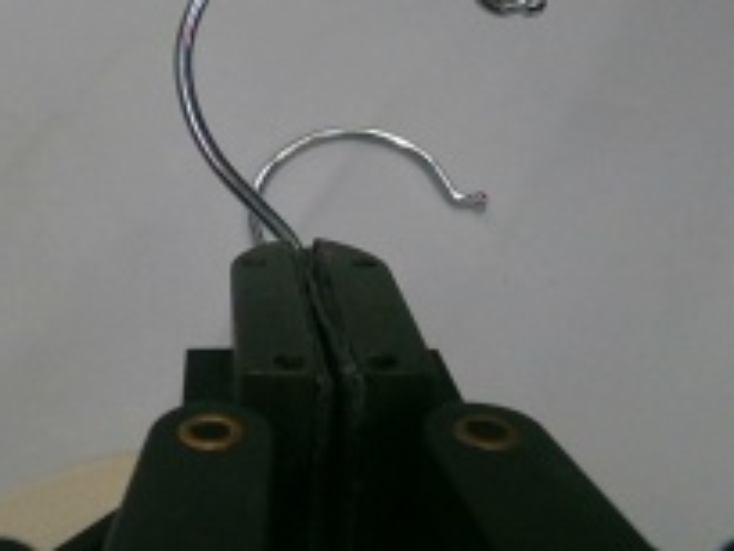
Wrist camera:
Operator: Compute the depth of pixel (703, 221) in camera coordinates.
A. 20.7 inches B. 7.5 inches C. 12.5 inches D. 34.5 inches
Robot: B.
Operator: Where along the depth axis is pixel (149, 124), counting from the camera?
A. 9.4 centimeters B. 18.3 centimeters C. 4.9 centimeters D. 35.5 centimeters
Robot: B.
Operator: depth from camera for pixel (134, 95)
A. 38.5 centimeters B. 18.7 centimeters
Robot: B.
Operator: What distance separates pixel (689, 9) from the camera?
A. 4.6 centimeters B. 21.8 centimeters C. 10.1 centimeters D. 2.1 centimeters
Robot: B.
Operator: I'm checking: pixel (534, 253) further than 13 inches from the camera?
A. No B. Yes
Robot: A.
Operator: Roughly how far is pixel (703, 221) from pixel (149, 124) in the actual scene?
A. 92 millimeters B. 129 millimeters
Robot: B.
